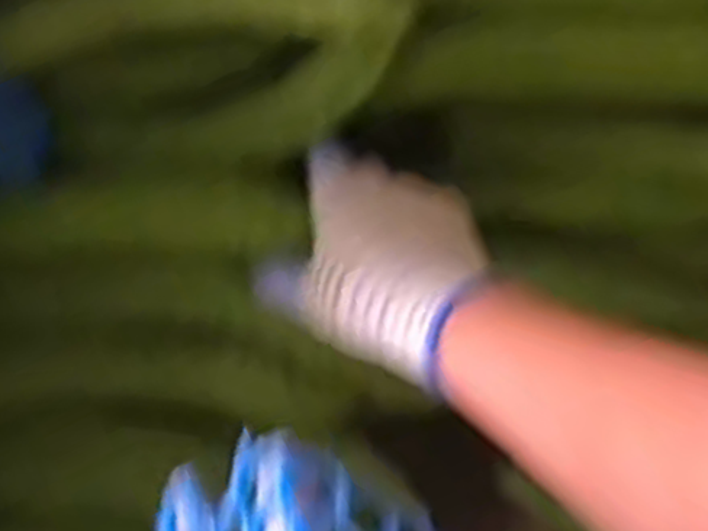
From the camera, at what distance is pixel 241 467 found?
0.966 feet

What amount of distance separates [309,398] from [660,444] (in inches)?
11.00

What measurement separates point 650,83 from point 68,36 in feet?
1.085

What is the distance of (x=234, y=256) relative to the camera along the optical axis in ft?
1.897

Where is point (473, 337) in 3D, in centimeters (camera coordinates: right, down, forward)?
(4.5, 2.7, 43.2)

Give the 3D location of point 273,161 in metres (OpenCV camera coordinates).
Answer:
(-0.044, -0.056, 0.572)

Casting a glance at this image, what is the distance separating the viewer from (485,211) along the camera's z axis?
652mm

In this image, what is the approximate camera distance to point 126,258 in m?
0.572

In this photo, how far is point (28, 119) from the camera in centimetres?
54.6

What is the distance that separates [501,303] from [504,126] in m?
0.234

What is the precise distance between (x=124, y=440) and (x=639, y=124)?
349 millimetres

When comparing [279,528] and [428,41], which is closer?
[279,528]

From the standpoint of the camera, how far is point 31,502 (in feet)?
1.974

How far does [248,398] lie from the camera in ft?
1.991

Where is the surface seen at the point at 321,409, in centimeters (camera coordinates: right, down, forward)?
(-2.0, 8.1, 61.3)

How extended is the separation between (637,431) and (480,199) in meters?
0.301

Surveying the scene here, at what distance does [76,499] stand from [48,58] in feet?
0.829

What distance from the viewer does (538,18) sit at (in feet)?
2.037

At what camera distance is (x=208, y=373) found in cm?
60.4
